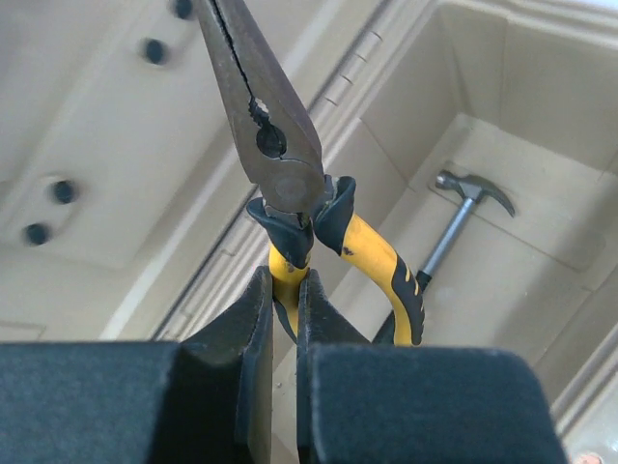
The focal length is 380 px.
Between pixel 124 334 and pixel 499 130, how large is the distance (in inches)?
15.80

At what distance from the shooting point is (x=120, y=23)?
0.626ft

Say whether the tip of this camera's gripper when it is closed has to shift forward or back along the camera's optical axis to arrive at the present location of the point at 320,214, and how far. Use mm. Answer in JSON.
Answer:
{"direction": "back", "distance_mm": 37}

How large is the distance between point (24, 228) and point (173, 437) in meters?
0.220

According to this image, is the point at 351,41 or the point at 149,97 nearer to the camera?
the point at 149,97

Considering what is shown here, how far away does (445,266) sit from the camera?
0.379m

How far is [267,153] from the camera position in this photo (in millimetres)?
99

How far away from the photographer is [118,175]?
0.223 meters

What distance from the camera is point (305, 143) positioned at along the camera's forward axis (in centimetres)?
9.8

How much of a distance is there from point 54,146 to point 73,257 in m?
0.071

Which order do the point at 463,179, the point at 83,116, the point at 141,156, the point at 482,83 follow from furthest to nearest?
the point at 463,179 > the point at 482,83 > the point at 141,156 > the point at 83,116

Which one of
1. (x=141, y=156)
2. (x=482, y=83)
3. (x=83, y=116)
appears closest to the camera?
(x=83, y=116)

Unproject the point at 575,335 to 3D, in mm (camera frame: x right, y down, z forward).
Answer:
(187, 73, 257)

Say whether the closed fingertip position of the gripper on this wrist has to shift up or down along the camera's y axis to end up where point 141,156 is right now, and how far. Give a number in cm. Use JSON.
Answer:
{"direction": "up", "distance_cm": 6.4}

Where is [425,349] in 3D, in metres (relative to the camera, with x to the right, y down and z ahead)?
(0.011, 0.011, 0.034)

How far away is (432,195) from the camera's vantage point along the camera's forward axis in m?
0.402

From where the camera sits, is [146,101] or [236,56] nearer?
[236,56]

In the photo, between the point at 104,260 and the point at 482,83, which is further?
the point at 482,83

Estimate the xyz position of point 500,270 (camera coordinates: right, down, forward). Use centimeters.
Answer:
(18.6, 3.9, 35.6)

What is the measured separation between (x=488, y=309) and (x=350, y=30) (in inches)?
10.78

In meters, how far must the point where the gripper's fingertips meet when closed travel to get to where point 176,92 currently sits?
0.143

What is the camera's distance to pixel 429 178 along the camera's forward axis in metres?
0.406

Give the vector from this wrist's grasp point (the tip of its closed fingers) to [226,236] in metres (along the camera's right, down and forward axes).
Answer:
(-0.054, -0.014, 0.138)

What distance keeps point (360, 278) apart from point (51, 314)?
28.2 cm

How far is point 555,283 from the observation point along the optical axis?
333mm

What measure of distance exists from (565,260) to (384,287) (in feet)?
0.947

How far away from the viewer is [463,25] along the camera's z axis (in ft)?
0.928
